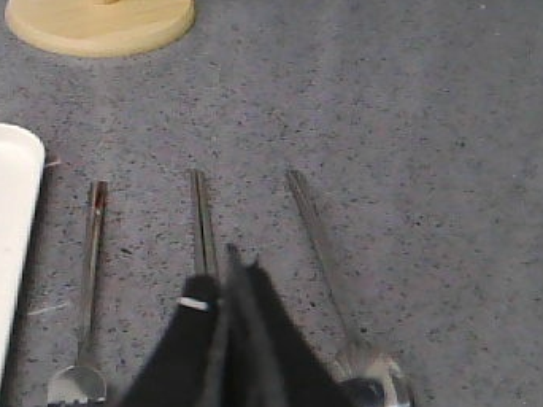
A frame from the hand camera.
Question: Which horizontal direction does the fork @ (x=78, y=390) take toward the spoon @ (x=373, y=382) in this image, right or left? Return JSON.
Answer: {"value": "right"}

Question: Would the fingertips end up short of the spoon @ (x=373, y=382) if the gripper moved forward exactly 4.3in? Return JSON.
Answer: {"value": true}

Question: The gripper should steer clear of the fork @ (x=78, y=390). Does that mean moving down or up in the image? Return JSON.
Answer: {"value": "up"}

